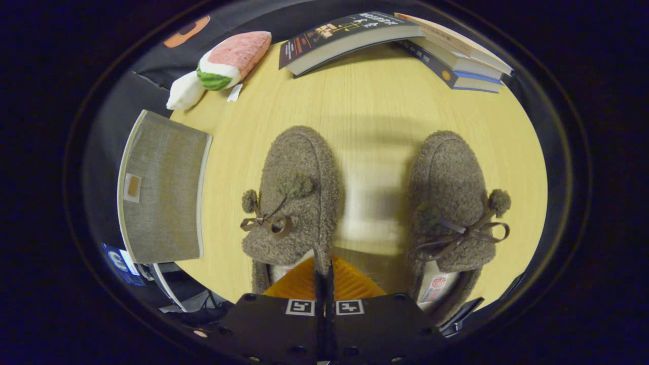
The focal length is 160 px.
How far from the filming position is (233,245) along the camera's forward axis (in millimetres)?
208

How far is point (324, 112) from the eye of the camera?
204 mm

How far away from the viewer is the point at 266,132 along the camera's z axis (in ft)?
0.725

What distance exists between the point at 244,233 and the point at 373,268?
0.183m

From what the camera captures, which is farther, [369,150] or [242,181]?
[242,181]

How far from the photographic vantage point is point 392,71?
0.636 ft

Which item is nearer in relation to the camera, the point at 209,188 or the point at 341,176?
the point at 341,176

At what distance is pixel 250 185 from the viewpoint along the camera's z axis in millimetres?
212

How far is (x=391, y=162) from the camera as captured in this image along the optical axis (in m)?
0.173

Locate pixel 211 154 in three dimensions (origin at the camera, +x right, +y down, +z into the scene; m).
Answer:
(-0.223, -0.068, 0.245)

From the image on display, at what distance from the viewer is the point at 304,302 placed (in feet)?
0.211

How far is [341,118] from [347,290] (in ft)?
0.693

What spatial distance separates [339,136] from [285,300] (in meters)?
0.194

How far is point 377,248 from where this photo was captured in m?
0.159

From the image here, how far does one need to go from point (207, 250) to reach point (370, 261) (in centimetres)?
29.0

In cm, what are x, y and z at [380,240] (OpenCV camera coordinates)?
(5.5, 6.7, 16.0)

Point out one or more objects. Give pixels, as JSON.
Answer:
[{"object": "plush watermelon-slice toy", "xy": [223, 63]}, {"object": "grey woven-fabric storage box", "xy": [161, 187]}]

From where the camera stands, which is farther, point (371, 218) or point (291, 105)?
point (291, 105)
